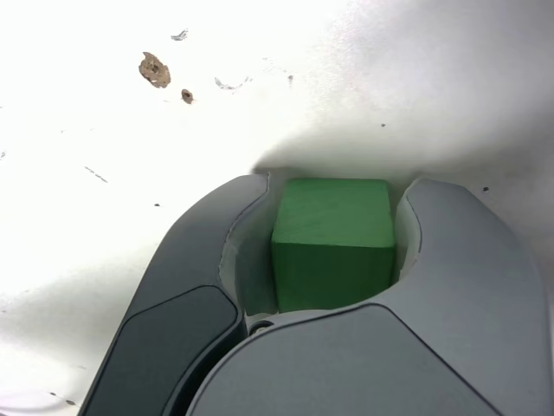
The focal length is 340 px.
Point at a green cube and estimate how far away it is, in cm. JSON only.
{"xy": [333, 234], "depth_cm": 11.0}
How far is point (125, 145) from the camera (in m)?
0.148
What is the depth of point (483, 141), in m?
0.119
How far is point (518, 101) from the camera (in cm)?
10.9
